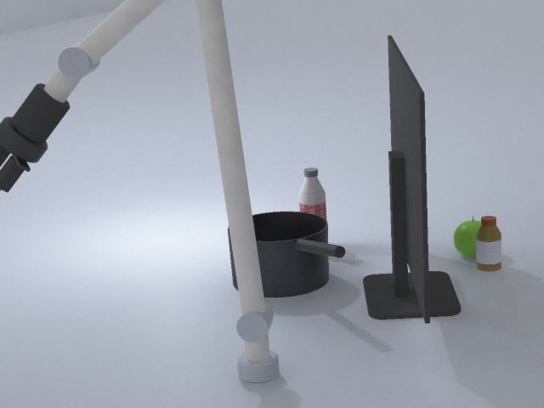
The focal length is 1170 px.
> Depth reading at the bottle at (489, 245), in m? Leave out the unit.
2.33
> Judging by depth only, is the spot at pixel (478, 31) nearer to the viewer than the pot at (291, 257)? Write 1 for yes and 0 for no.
0
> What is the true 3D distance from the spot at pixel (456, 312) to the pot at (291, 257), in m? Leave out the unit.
0.33
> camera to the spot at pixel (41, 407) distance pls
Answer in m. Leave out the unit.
1.87
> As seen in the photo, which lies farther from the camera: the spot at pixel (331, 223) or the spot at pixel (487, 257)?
spot at pixel (331, 223)
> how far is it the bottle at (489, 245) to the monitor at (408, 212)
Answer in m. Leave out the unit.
0.28
